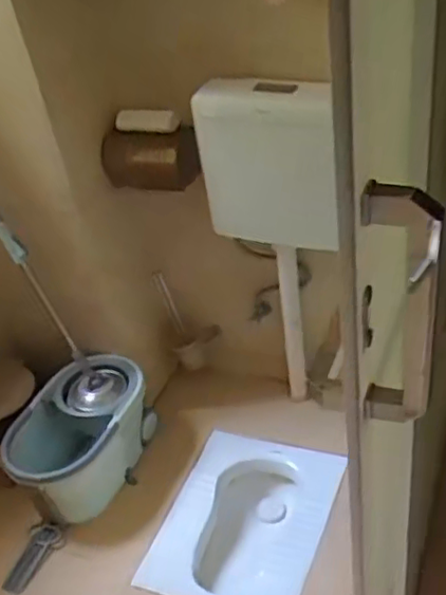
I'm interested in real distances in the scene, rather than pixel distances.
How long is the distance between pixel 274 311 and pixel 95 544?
2.547 feet

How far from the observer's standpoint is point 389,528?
2.636ft

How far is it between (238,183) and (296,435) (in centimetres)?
82.1

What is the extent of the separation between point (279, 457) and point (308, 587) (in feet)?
1.412

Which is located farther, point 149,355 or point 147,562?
point 149,355

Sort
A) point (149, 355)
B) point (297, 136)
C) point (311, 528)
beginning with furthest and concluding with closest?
point (149, 355)
point (311, 528)
point (297, 136)

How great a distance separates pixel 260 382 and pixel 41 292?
0.652 meters

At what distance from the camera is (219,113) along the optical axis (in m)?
1.430

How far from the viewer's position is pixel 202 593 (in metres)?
1.498

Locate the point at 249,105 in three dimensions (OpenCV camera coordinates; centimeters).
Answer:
(5.8, -39.2, 140.0)

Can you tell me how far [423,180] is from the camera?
1.198 meters

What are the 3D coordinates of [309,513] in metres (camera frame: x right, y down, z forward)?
(0.228, 0.571, 1.692)

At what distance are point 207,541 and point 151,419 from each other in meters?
0.396

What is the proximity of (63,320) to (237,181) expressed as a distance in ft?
2.066

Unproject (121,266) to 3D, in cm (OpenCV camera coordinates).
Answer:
(-26.6, -7.6, 177.9)

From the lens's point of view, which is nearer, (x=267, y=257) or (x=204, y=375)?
(x=267, y=257)

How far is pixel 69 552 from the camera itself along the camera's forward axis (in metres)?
1.657

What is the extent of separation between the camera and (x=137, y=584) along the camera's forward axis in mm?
1494

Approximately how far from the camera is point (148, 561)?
1.523 m

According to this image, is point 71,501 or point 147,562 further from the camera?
point 71,501

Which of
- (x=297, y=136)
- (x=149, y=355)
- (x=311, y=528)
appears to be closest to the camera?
(x=297, y=136)

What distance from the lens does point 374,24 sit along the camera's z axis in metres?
0.810

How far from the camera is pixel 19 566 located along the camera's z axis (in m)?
1.648
